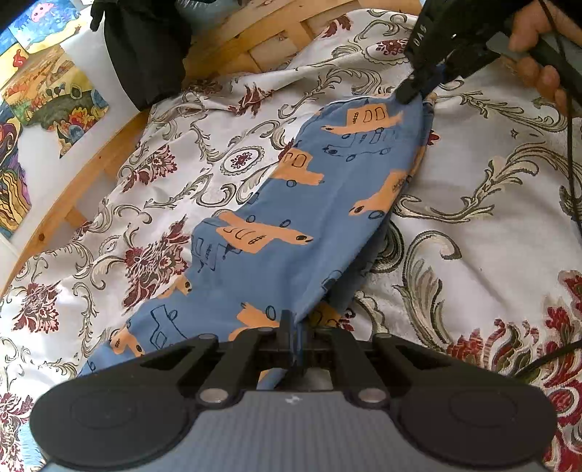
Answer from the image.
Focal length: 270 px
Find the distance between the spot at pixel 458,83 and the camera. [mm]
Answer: 227 mm
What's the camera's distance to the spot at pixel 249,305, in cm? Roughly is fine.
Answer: 19 cm
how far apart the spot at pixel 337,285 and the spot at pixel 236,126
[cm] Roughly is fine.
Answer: 41 cm
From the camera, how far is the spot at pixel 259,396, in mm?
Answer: 61 mm
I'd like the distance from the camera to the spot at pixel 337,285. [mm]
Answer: 170 mm
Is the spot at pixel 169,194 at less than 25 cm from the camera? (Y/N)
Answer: N
